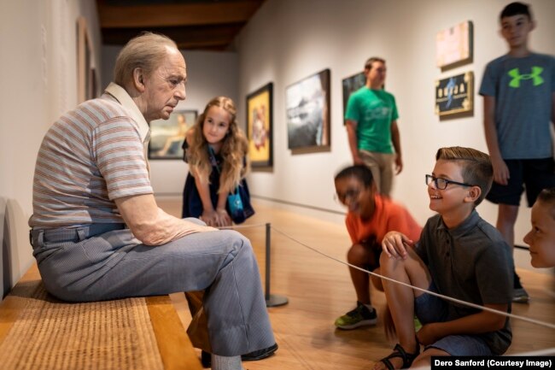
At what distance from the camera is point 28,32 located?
249 cm

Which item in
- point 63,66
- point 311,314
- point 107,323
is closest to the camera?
point 107,323

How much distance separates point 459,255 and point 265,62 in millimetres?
9586

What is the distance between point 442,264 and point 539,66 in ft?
3.62

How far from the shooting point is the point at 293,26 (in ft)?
30.5

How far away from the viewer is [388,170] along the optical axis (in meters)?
3.86

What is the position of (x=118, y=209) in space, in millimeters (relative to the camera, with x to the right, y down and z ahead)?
(-480, 75, 1767)

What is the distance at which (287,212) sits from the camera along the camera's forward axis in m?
9.45

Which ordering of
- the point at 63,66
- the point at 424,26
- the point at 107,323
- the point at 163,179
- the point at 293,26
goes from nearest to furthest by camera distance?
the point at 107,323, the point at 63,66, the point at 424,26, the point at 163,179, the point at 293,26

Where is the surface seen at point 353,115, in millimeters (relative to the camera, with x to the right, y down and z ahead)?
(505, -457, 3871)

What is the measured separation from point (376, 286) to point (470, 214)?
0.77 metres

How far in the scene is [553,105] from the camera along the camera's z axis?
2.42 meters

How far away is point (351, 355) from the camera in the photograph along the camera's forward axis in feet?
7.46

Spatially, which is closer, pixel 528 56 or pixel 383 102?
pixel 528 56

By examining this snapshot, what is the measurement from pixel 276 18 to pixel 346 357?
8702mm

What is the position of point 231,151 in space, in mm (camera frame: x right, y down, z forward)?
(-244, -178, 3129)

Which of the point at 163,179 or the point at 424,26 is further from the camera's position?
the point at 163,179

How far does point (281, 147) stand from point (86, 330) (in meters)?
8.73

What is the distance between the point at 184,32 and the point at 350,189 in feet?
34.7

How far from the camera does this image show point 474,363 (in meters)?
1.45

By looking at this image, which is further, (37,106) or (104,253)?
(37,106)

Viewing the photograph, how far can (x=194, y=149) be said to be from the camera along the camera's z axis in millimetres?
3158

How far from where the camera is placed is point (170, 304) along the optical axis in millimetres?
1689
